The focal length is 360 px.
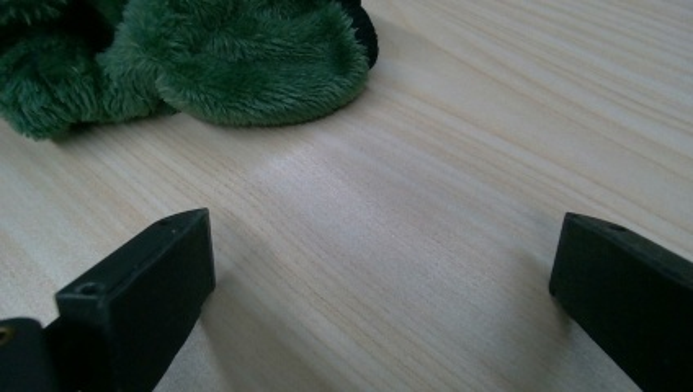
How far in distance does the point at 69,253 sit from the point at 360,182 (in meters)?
0.088

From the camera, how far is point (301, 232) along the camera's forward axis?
10.5 cm

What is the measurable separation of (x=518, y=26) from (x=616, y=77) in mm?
42

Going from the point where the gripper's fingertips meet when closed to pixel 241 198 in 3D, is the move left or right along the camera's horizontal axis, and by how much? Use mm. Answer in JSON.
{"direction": "left", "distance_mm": 41}

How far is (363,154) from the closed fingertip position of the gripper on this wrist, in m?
0.021

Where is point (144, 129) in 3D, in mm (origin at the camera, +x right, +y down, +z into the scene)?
(-70, -23, 122)

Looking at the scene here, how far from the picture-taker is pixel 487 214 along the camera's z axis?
0.353 ft

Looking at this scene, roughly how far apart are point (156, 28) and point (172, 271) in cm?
8.7

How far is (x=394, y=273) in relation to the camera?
0.327 ft

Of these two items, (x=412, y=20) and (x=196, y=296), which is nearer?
(x=196, y=296)

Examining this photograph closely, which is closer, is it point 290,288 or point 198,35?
point 290,288

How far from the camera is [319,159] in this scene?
0.383 feet

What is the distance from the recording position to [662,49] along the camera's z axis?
141mm

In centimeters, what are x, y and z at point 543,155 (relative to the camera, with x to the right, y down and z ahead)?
(6.6, -1.3, 11.8)

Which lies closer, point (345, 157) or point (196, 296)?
point (196, 296)

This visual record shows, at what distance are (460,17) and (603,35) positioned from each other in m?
0.059

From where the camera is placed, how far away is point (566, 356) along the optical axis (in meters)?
0.090

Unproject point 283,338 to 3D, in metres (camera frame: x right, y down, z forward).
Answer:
(-0.016, 0.037, 0.092)

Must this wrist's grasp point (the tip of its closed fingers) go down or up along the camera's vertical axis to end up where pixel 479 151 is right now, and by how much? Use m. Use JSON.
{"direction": "up", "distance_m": 0.022}

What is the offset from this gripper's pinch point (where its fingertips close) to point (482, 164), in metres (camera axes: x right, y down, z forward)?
(0.036, -0.017, 0.004)

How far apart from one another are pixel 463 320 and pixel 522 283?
2.0 centimetres

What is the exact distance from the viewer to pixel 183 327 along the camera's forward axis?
0.232 feet

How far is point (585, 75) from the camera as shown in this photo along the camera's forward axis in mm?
134

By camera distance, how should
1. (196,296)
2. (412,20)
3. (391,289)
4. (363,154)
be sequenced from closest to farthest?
(196,296) < (391,289) < (363,154) < (412,20)

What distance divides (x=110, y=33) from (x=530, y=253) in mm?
152

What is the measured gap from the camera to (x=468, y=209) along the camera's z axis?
10.8 centimetres

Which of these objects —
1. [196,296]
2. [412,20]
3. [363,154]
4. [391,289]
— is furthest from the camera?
[412,20]
